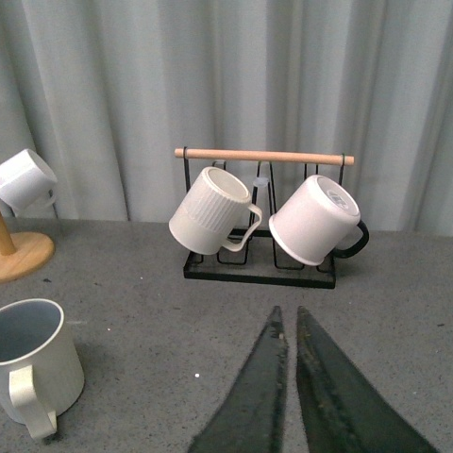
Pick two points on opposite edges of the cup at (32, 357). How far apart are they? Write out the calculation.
True size ≈ 11.6 cm
Opposite edges: (0, 310), (66, 408)
Size in the image = √((66 − 0)² + (408 − 310)²) = 118 px
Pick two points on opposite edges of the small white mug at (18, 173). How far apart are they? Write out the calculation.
True size ≈ 6.7 cm
Opposite edges: (9, 158), (34, 200)
Size in the image = √((34 − 9)² + (200 − 158)²) = 49 px
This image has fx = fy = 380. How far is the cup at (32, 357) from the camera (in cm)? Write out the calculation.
Depth = focal length × true size / size in the image = 380 × 11.6 / 118 = 37.4 cm
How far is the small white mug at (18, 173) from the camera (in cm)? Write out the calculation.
Depth = focal length × true size / size in the image = 380 × 6.7 / 49 = 52.0 cm
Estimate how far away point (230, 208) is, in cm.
47.9
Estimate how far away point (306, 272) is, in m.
0.570
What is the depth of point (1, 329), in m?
0.355
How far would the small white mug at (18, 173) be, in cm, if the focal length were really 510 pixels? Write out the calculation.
Depth = focal length × true size / size in the image = 510 × 6.7 / 49 = 69.7 cm
